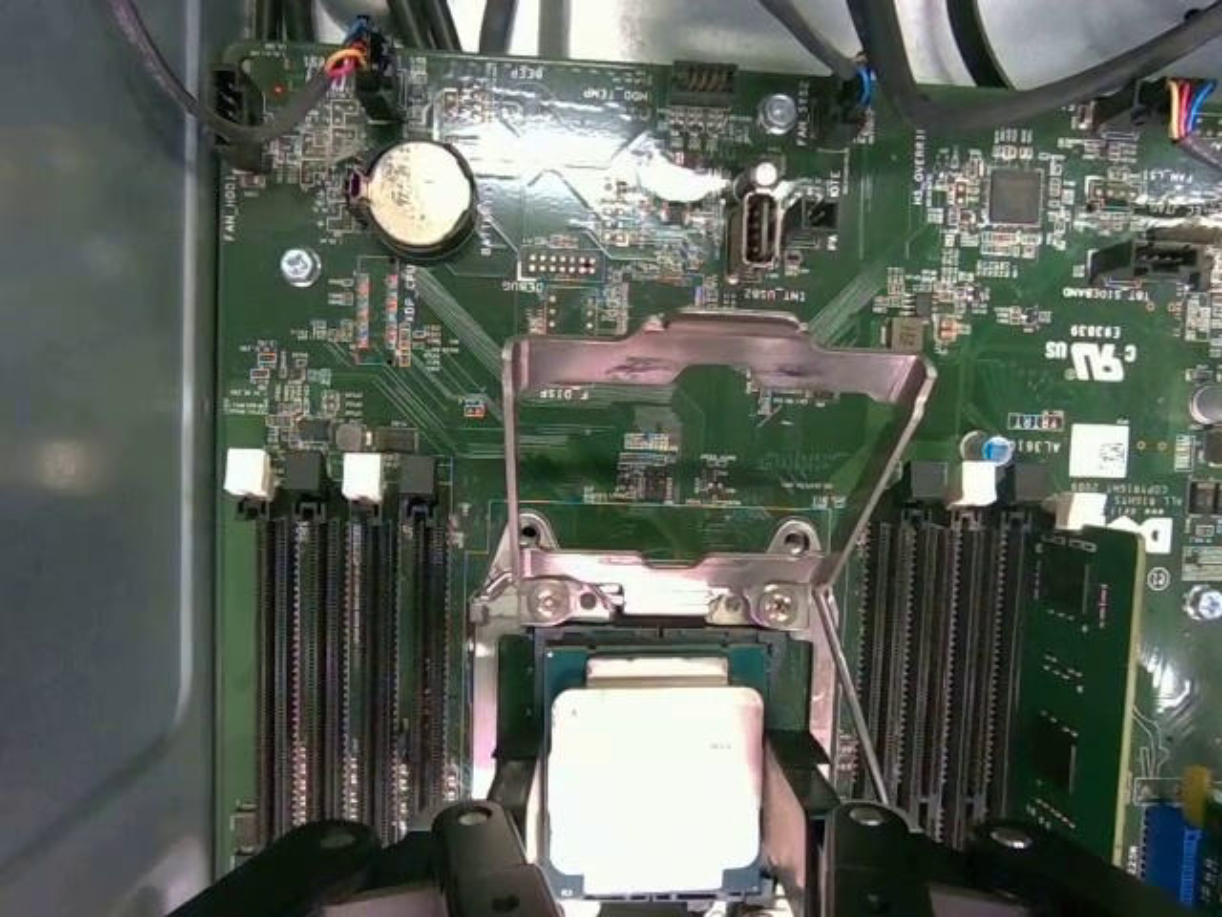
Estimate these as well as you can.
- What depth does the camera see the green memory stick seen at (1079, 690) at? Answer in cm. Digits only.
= 14.2
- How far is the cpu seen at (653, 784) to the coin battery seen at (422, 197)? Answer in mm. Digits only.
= 122
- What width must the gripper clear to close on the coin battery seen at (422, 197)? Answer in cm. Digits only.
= 2.2
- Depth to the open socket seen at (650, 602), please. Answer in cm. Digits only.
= 15.2
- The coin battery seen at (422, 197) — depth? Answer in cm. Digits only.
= 14.6
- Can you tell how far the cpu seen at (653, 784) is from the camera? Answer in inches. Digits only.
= 5.7
